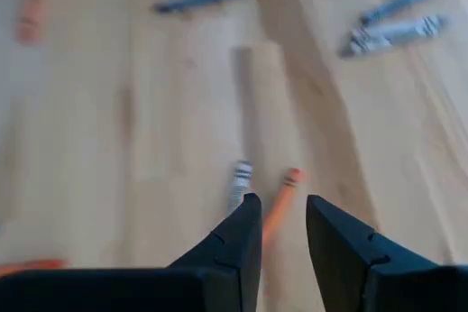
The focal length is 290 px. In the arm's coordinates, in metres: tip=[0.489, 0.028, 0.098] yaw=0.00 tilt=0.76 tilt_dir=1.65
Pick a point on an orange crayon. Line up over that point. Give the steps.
Orange crayon: pixel (280, 204)
Where the gripper would land: (285, 241)
Offset right in the picture ~ -0.002 m
Offset up in the picture ~ 0.025 m
Picture right, in the arm's axes = (cos(yaw), sin(yaw)) = (cos(0.00), sin(0.00)) = (1.000, 0.000)
Picture up, in the arm's axes = (-sin(yaw), cos(yaw)) = (0.000, 1.000)
Move = offset right * picture right + offset up * picture up = -0.002 * (1.000, 0.000) + 0.025 * (0.000, 1.000) = (-0.002, 0.025) m
Target = tip + move = (0.489, 0.028) + (-0.002, 0.025) = (0.487, 0.053) m
Distance to move = sqrt((-0.002)**2 + 0.025**2) = 0.025 m
Lined up before moving (within 0.02 m)? 0.025 >= 0.02, so no
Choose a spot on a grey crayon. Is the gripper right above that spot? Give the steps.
Grey crayon: pixel (238, 185)
Where the gripper would land: (285, 241)
Offset right in the picture ~ -0.034 m
Offset up in the picture ~ 0.040 m
Picture right, in the arm's axes = (cos(yaw), sin(yaw)) = (cos(0.00), sin(0.00)) = (1.000, 0.000)
Picture up, in the arm's axes = (-sin(yaw), cos(yaw)) = (0.000, 1.000)
Move = offset right * picture right + offset up * picture up = -0.034 * (1.000, 0.000) + 0.040 * (0.000, 1.000) = (-0.034, 0.040) m
Target = tip + move = (0.489, 0.028) + (-0.034, 0.040) = (0.455, 0.068) m
Distance to move = sqrt((-0.034)**2 + 0.040**2) = 0.052 m
Lined up (within 0.02 m)? 0.052 >= 0.02, so no
